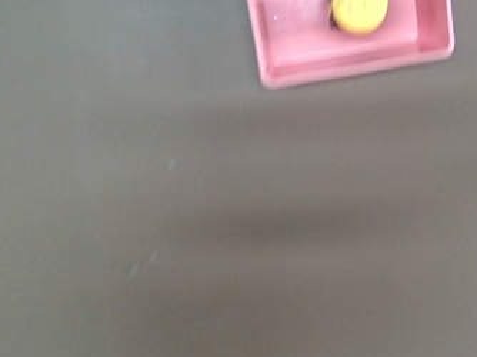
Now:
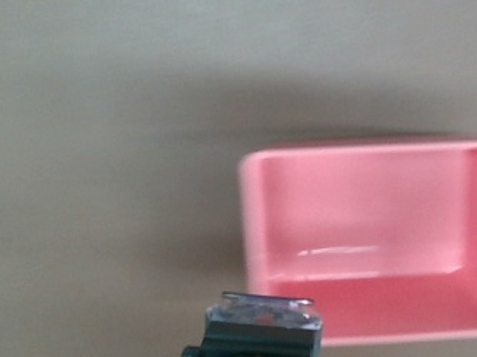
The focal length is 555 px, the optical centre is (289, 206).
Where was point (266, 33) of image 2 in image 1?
out of view
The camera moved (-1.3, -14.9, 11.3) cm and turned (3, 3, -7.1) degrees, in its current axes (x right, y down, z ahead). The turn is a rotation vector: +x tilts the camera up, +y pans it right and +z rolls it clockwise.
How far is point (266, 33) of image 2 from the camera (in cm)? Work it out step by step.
Same point in image 1: out of view, so can't triangulate
Depth by eye ≈ 32.5 cm
